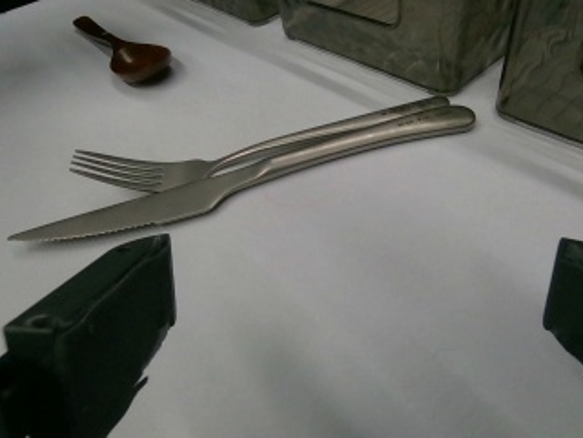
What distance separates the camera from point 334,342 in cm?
13.4

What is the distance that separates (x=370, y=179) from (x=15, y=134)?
24.4cm

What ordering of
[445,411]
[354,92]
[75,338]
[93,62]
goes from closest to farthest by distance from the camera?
1. [75,338]
2. [445,411]
3. [354,92]
4. [93,62]

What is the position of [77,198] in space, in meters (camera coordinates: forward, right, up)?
(0.217, -0.113, 0.011)

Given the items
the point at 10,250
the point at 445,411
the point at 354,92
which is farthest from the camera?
the point at 354,92

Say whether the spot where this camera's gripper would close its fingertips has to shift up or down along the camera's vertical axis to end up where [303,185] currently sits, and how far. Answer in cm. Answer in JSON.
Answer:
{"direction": "up", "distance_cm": 2.3}

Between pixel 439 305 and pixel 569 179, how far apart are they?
0.083 metres

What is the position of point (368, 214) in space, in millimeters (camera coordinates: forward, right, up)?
(168, 33, 2)

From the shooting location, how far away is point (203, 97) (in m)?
0.261

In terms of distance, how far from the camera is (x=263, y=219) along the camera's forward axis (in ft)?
0.586

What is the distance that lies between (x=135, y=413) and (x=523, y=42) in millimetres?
210

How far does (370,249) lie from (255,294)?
0.158ft

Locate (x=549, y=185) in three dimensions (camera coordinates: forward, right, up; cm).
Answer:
(15.8, 10.8, 1.4)

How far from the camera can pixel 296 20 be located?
0.898 feet

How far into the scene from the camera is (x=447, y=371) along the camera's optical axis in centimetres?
12.0

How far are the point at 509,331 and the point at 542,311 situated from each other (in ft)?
0.045

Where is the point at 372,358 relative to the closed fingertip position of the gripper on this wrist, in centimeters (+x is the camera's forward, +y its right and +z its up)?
(1.6, 1.0, -3.9)

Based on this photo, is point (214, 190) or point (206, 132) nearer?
point (214, 190)

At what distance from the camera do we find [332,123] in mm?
209

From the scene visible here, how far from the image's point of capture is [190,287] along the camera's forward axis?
0.533 ft

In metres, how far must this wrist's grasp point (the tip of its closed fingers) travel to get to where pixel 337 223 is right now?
0.057

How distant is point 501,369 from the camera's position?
0.382ft

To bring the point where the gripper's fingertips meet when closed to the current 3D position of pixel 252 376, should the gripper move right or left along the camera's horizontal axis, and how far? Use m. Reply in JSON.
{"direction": "left", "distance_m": 0.029}

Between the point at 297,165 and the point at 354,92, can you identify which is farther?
the point at 354,92

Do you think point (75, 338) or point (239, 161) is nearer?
point (75, 338)

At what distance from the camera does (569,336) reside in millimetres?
70

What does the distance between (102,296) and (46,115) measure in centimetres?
27.4
